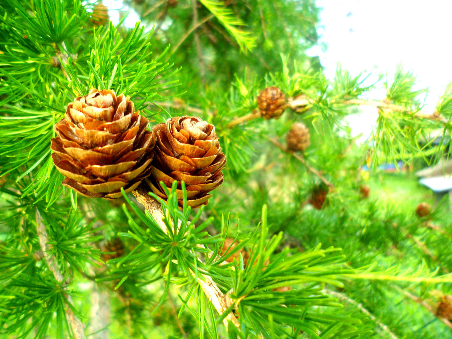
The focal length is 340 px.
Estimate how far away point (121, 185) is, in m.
0.098
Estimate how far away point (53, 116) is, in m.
0.116
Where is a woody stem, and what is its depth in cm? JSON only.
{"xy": [201, 278], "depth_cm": 9.5}
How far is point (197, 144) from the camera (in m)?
0.104
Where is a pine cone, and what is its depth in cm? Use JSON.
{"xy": [103, 145], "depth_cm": 9.7}
